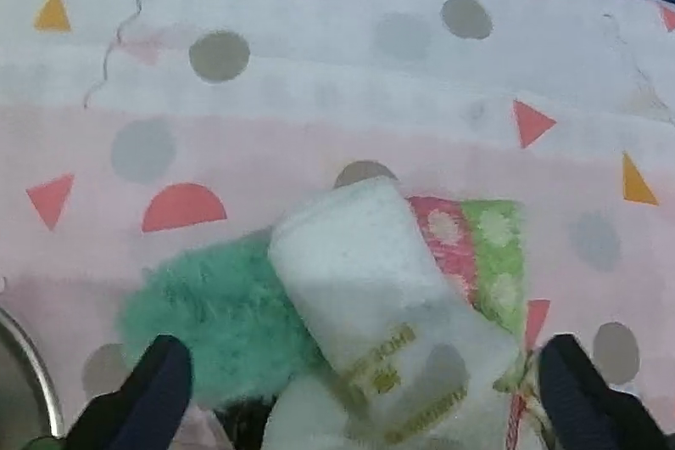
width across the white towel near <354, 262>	2 inches.
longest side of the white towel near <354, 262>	3 inches.
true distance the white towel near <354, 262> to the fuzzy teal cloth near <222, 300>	2 inches.
